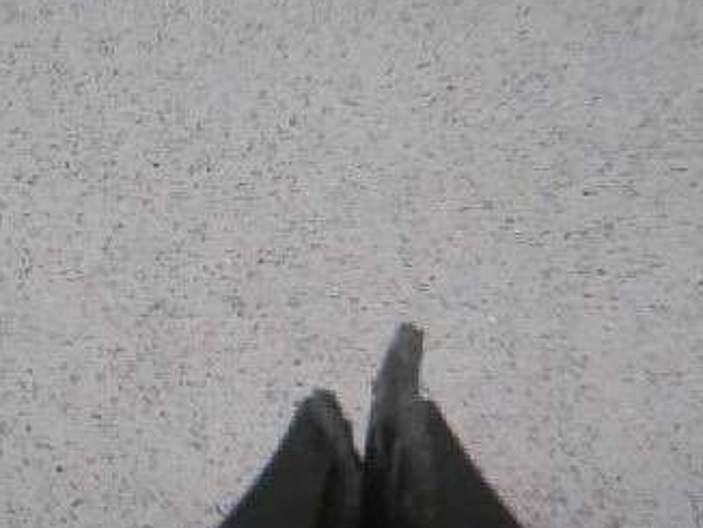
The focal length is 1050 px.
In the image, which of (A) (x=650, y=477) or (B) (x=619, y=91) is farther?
(B) (x=619, y=91)

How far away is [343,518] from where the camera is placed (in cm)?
10.0

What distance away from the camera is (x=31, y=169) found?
0.412 m

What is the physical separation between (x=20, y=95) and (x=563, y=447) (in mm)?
254

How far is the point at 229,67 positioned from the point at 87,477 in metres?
0.176

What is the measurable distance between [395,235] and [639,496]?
12.5 centimetres

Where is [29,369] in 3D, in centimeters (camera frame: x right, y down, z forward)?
(-11.1, 3.6, 37.0)

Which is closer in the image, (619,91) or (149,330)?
(149,330)

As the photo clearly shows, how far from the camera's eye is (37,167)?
41.3cm

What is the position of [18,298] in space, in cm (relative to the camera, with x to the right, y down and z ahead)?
(-11.9, 1.2, 38.4)

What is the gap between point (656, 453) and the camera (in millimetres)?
345

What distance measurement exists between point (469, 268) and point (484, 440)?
0.216ft

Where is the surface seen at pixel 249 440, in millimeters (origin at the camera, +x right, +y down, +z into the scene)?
(-34, 59, 353)

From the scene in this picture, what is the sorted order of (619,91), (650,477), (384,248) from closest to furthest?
(650,477)
(384,248)
(619,91)

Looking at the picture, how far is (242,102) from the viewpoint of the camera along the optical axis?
0.425 meters

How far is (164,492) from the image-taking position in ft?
1.136

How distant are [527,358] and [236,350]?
0.101 m

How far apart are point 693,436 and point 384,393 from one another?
25.6 centimetres

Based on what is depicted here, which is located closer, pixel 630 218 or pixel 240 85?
pixel 630 218

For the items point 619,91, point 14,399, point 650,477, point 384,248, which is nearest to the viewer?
point 650,477

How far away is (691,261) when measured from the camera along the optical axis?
0.380 m

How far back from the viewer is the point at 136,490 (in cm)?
34.7

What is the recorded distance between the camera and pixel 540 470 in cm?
34.4
